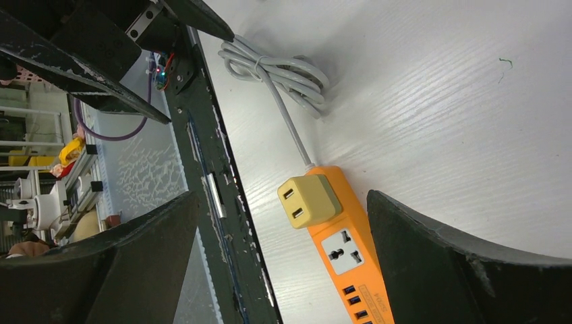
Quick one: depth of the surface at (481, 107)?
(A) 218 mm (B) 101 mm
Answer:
A
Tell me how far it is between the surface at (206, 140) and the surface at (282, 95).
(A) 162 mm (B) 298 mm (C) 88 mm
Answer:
A
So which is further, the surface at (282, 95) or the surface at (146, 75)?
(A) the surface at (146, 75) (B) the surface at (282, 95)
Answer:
A
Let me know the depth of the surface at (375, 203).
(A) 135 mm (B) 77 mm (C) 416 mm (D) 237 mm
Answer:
A
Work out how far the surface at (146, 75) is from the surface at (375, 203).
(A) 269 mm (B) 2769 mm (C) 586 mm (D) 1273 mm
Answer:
C
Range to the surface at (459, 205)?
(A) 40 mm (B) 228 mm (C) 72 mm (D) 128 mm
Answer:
B
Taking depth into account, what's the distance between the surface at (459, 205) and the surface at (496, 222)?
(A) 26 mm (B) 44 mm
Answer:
A
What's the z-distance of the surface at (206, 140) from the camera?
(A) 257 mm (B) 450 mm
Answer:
B
